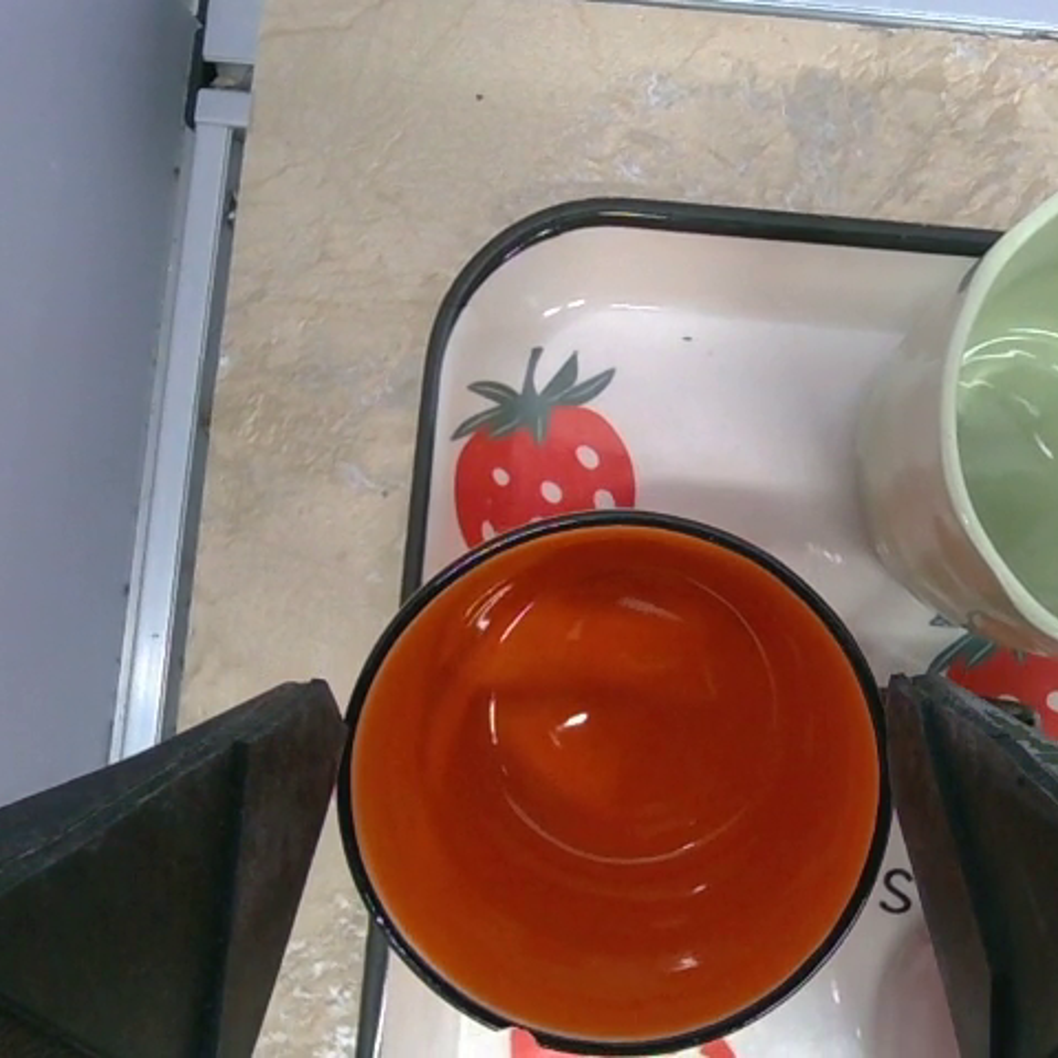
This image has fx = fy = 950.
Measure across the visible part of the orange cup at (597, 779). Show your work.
True span ≈ 8.3 cm
Opposite edges: (349, 742), (887, 824)
Apparent span = √((887 − 349)² + (824 − 742)²) = 544 px
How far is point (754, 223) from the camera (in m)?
0.232
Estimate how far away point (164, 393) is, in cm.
25.9
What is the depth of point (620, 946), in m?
0.161
